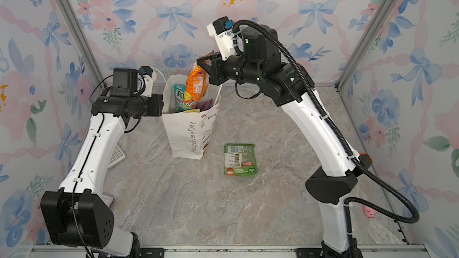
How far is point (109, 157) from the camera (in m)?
0.510
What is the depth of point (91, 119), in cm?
53.2
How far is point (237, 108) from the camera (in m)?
1.145
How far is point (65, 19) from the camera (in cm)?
95.6
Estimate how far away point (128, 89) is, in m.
0.611
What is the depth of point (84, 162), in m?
0.460
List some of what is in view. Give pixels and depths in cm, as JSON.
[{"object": "white calculator", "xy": [118, 155], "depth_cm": 97.1}]
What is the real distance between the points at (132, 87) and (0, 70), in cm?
34.1
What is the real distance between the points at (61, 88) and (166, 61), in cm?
44.7
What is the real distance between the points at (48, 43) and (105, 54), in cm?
28.6
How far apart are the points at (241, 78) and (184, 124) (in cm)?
30.9
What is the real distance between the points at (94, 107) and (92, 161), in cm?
13.7
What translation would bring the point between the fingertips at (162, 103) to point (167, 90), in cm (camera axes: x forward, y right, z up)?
5.1, 1.0, 4.6
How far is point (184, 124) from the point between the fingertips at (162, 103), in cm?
10.1
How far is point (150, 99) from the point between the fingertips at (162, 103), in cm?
10.5
